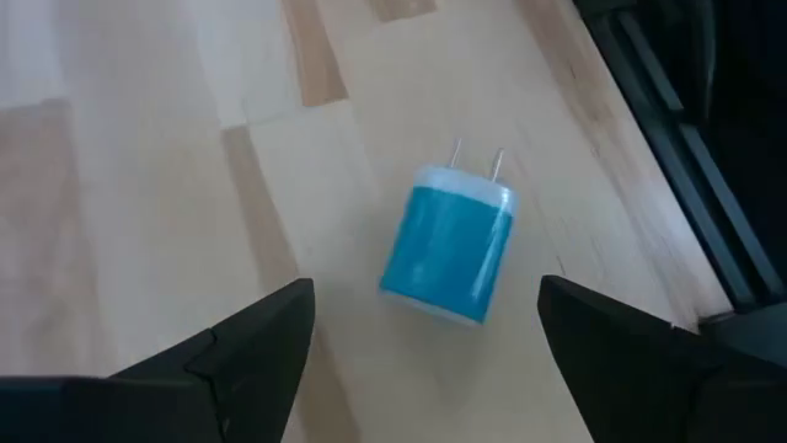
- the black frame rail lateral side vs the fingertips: right
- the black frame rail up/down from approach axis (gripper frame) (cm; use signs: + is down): -3.3
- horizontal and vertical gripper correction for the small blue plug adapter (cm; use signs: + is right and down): [0.3, -1.6]
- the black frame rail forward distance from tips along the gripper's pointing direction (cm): 5.1
